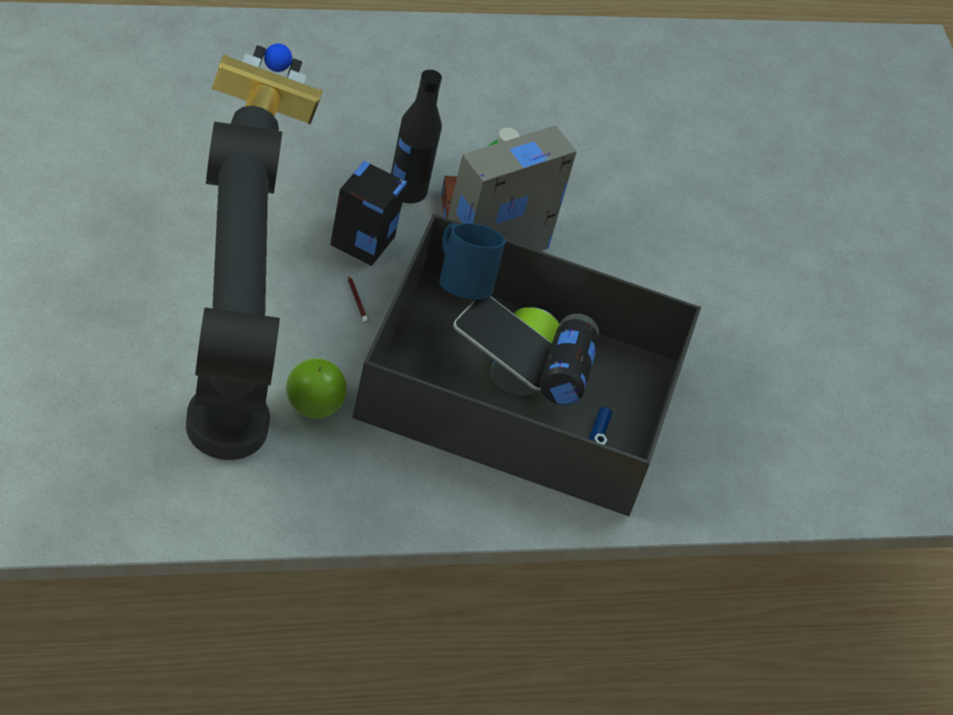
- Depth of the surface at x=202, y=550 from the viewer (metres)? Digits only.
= 2.78
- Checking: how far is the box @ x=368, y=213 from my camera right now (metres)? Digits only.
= 3.07
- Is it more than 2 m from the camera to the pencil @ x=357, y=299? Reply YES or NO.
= YES
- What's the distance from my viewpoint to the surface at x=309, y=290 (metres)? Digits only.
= 3.10
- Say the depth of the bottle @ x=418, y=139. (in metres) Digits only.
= 3.14
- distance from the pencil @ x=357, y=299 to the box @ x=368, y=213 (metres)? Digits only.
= 0.12
